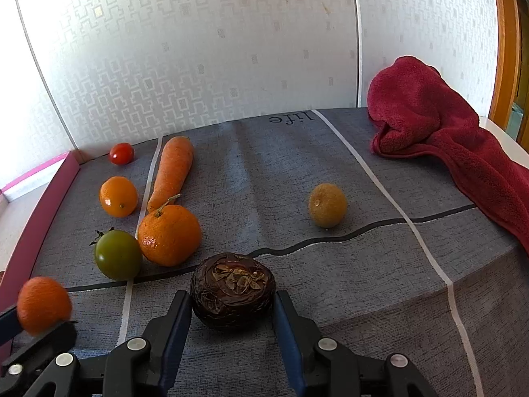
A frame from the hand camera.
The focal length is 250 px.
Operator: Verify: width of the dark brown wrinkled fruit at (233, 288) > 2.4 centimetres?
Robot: yep
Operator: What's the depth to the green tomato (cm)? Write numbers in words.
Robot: fourteen centimetres
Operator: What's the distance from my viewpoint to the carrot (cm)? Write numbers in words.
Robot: twenty centimetres
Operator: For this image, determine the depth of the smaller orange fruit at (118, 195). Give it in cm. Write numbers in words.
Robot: eighteen centimetres
